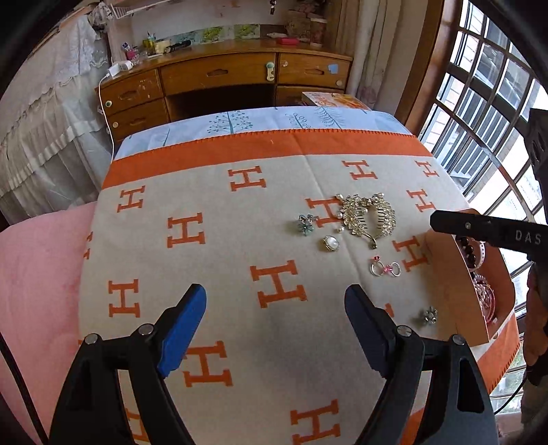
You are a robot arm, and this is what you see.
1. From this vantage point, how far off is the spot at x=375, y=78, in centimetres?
69.2 centimetres.
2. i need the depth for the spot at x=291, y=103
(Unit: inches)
33.3 inches.
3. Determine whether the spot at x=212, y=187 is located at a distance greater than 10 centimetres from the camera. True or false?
True.
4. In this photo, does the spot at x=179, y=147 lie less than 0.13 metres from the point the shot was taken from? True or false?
False.
